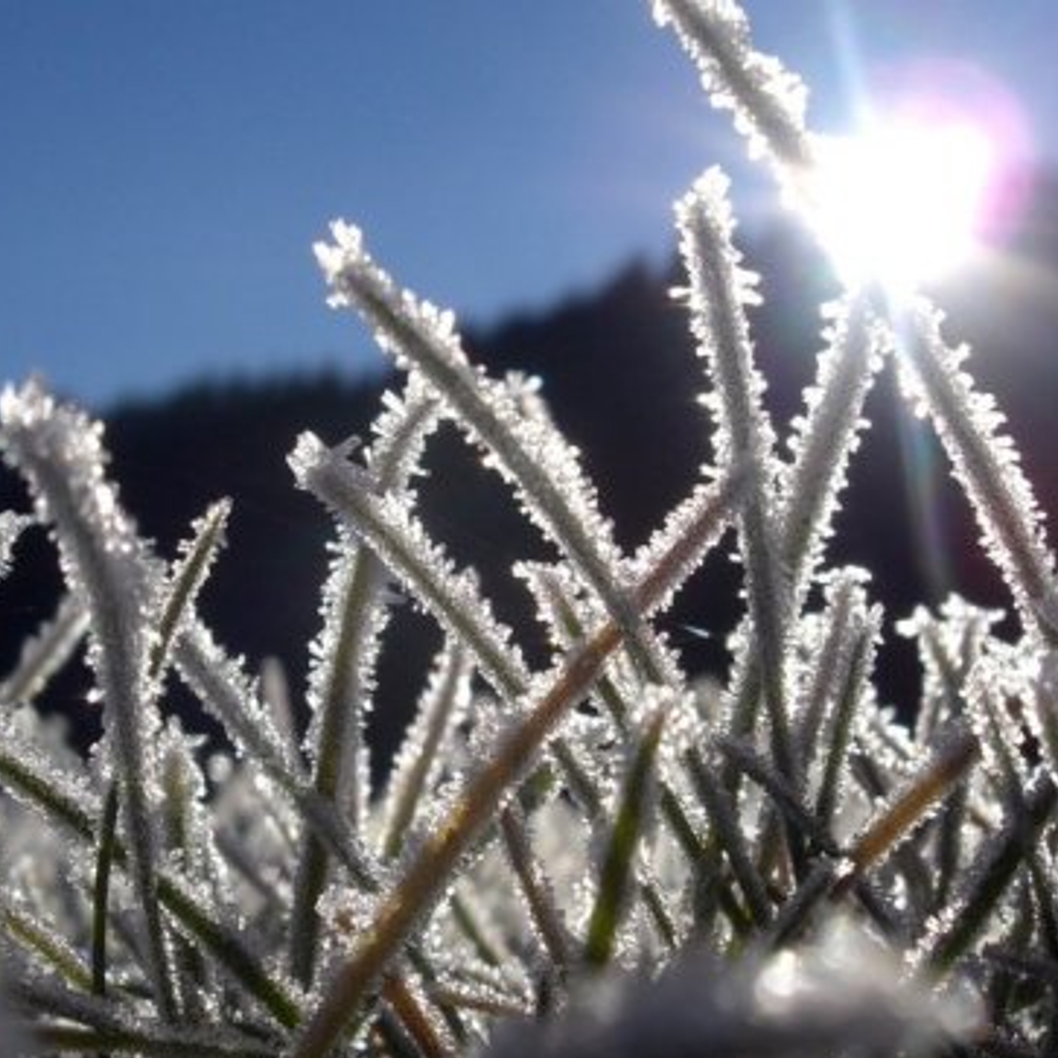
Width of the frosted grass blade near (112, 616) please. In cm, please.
0.4 cm.
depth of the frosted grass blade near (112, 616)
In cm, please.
20.9 cm.
